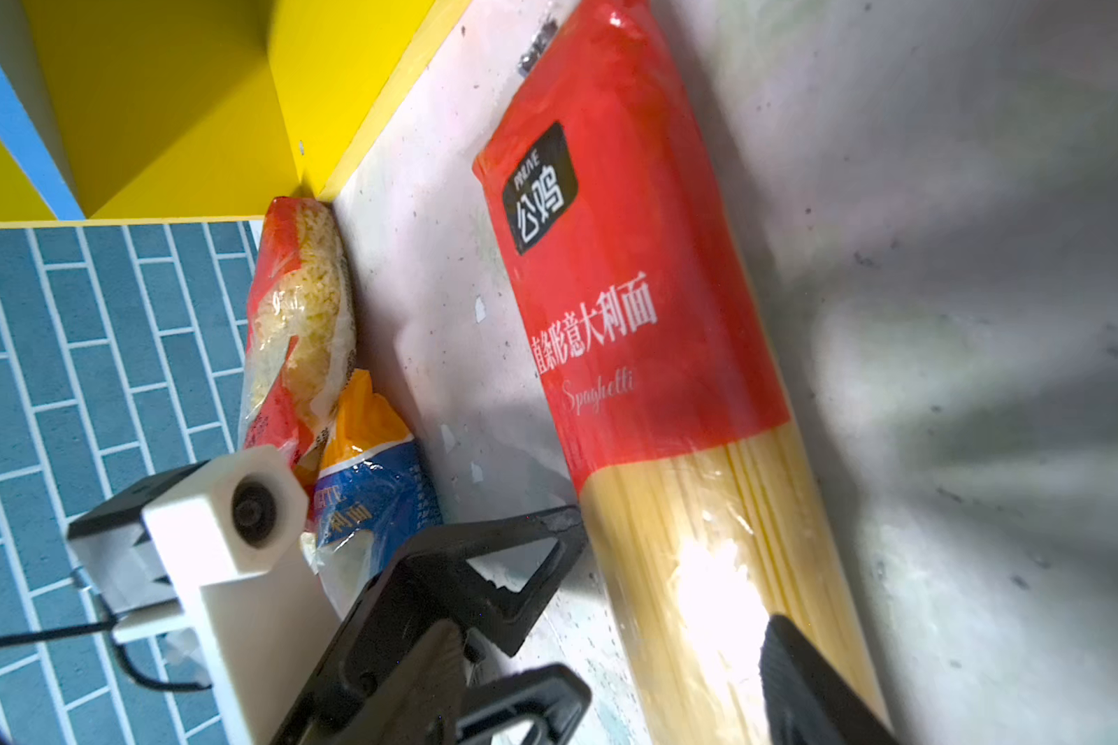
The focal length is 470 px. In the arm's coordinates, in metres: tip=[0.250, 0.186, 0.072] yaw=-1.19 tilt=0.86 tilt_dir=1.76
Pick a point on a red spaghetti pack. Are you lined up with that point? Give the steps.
Red spaghetti pack: at (639, 312)
Where the gripper would land if lowered vertically: (703, 556)
Offset right in the image ≈ -0.024 m
Offset up in the image ≈ 0.053 m
Image right, in the arm's axes = (cos(yaw), sin(yaw)) = (cos(-1.19), sin(-1.19)) = (0.372, -0.928)
Image up, in the arm's axes = (-sin(yaw), cos(yaw)) = (0.928, 0.372)
Move = offset right × image right + offset up × image up = -0.024 × (0.372, -0.928) + 0.053 × (0.928, 0.372) = (0.040, 0.042) m
Goal = tip + move = (0.250, 0.186) + (0.040, 0.042) = (0.290, 0.228) m
Distance to move = √(0.040² + 0.042²) = 0.058 m
Lined up (within 0.02 m)? 0.058 ≥ 0.02, so no
